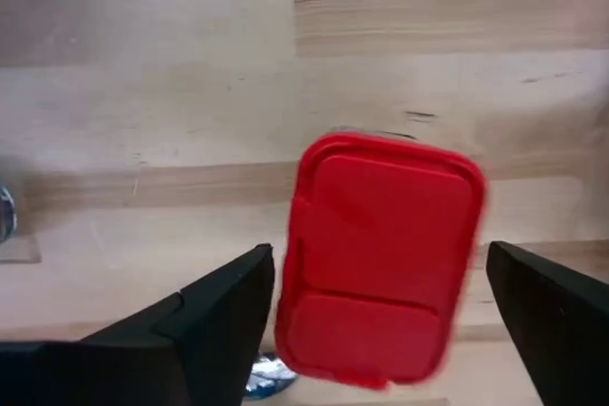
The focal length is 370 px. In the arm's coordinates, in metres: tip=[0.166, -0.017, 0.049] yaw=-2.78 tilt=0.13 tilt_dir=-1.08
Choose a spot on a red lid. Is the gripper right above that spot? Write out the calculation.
Red lid: at (380, 259)
Where the gripper would land: (391, 263)
Error right in the picture ≈ -0.004 m
Error up in the picture ≈ 0.008 m
Picture right, in the arm's axes = (cos(yaw), sin(yaw)) = (cos(-2.78), sin(-2.78)) = (-0.935, -0.354)
Picture up, in the arm's axes = (-sin(yaw), cos(yaw)) = (0.354, -0.935)
Move = error right × picture right + error up × picture up = -0.004 × (-0.935, -0.354) + 0.008 × (0.354, -0.935) = (0.007, -0.006) m
New position = tip + move = (0.166, -0.017) + (0.007, -0.006) = (0.173, -0.023) m
Length of the move = √(0.007² + (-0.006)²) = 0.009 m
Lined up (within 0.02 m)? 0.009 < 0.02, so yes
